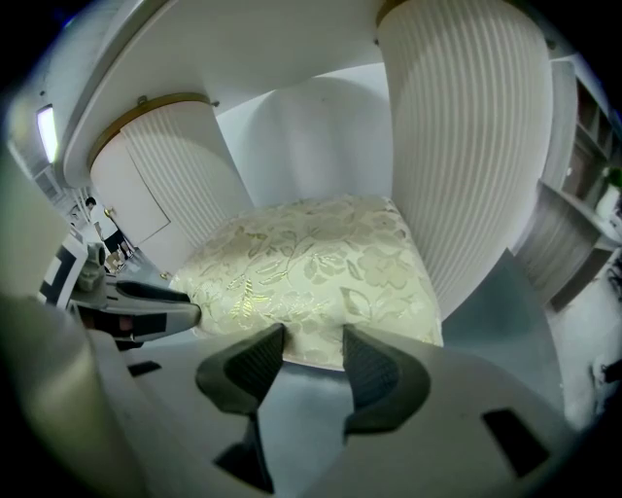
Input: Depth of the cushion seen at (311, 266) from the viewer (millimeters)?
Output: 130
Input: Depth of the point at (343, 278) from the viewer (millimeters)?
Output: 120
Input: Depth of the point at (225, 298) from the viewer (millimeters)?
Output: 130
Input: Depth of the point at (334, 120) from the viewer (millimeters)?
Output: 421
